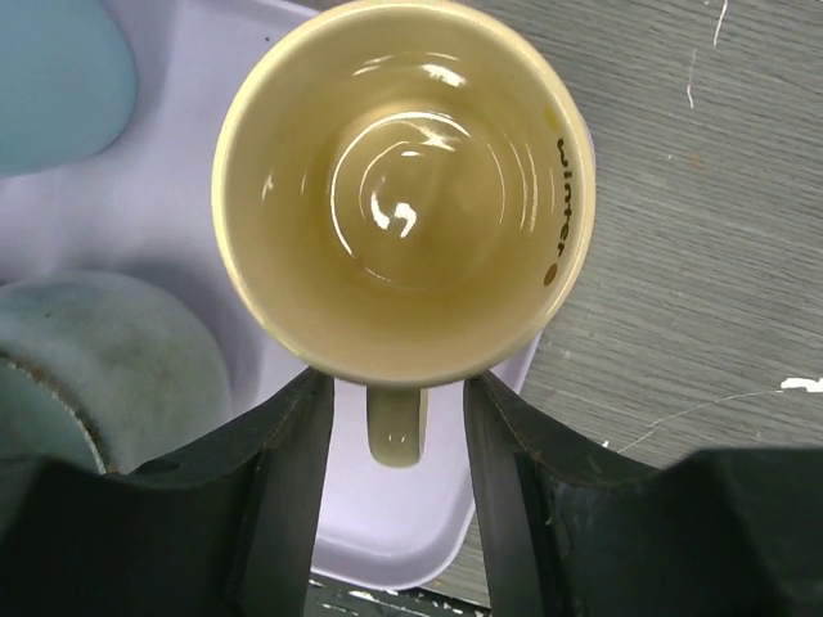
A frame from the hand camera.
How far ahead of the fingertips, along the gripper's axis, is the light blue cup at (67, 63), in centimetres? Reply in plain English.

The fingertips would draw even with the light blue cup at (67, 63) after a forward move of 7.2 centimetres.

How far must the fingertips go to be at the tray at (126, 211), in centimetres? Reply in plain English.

The Euclidean distance from the gripper fingertips to the tray at (126, 211) is 13.8 centimetres.

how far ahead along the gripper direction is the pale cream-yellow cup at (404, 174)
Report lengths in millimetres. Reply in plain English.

Along the gripper's pointing direction, the pale cream-yellow cup at (404, 174) lies ahead of the fingertips by 44 millimetres.

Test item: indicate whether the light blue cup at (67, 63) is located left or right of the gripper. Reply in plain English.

The light blue cup at (67, 63) is positioned to the gripper's left.

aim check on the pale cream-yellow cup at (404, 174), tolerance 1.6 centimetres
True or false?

false

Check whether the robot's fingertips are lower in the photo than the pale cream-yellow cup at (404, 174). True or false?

True.

